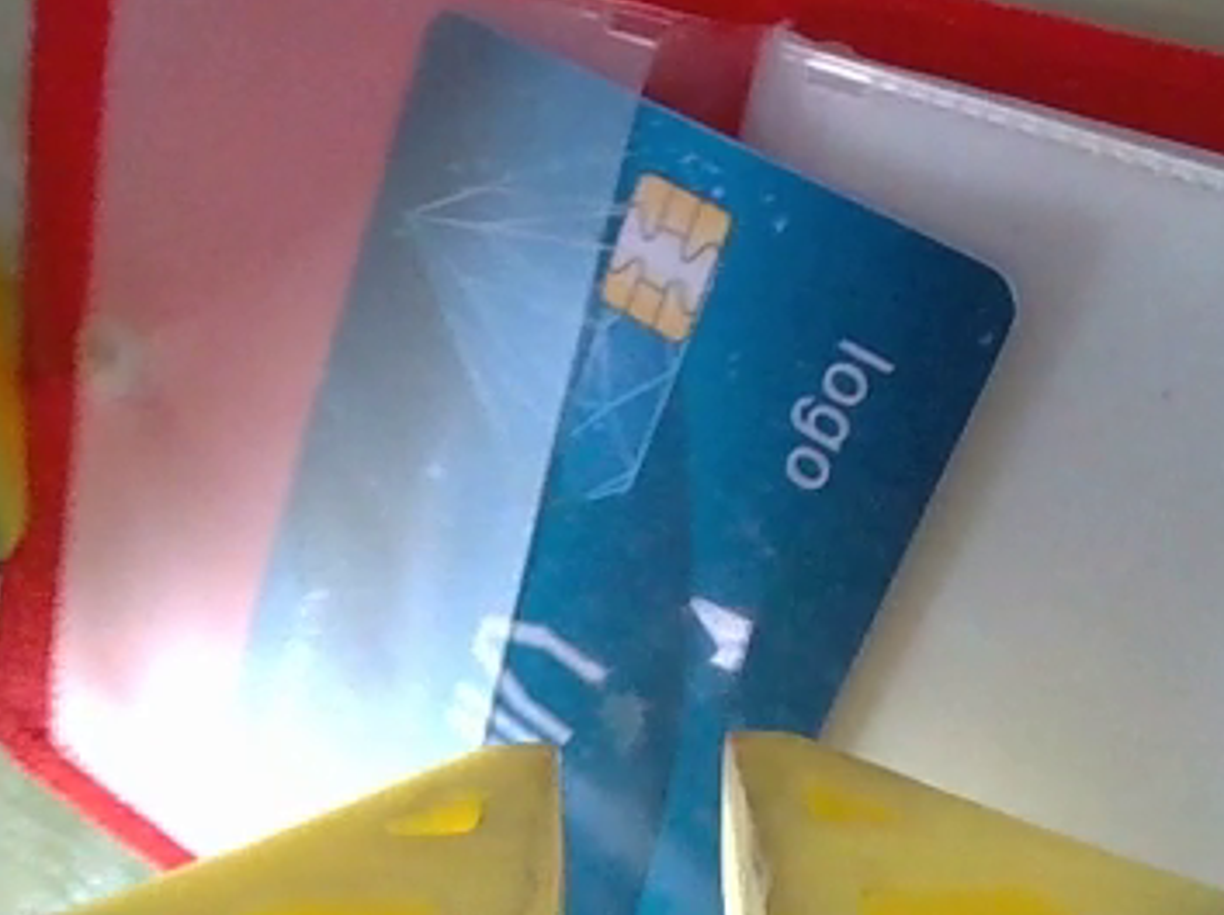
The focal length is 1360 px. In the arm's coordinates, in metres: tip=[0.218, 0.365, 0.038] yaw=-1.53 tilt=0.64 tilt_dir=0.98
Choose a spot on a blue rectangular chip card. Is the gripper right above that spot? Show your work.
Blue rectangular chip card: at (712, 414)
Where the gripper would land: (756, 712)
Error right in the picture ~ -0.003 m
Error up in the picture ~ 0.024 m
Picture right, in the arm's axes = (cos(yaw), sin(yaw)) = (cos(-1.53), sin(-1.53)) = (0.041, -0.999)
Picture up, in the arm's axes = (-sin(yaw), cos(yaw)) = (0.999, 0.041)
Move = error right * picture right + error up * picture up = -0.003 * (0.041, -0.999) + 0.024 * (0.999, 0.041) = (0.024, 0.004) m
Goal = tip + move = (0.218, 0.365) + (0.024, 0.004) = (0.242, 0.369) m
Distance to move = sqrt(0.024**2 + 0.004**2) = 0.024 m
Lined up (within 0.02 m)? 0.024 >= 0.02, so no
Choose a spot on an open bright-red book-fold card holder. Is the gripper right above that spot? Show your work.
Open bright-red book-fold card holder: at (78, 136)
Where the gripper would land: (756, 712)
Error right in the picture ~ -0.079 m
Error up in the picture ~ 0.049 m
Picture right, in the arm's axes = (cos(yaw), sin(yaw)) = (cos(-1.53), sin(-1.53)) = (0.041, -0.999)
Picture up, in the arm's axes = (-sin(yaw), cos(yaw)) = (0.999, 0.041)
Move = error right * picture right + error up * picture up = -0.079 * (0.041, -0.999) + 0.049 * (0.999, 0.041) = (0.046, 0.081) m
Goal = tip + move = (0.218, 0.365) + (0.046, 0.081) = (0.264, 0.446) m
Distance to move = sqrt(0.046**2 + 0.081**2) = 0.093 m
Lined up (within 0.02 m)? 0.093 >= 0.02, so no
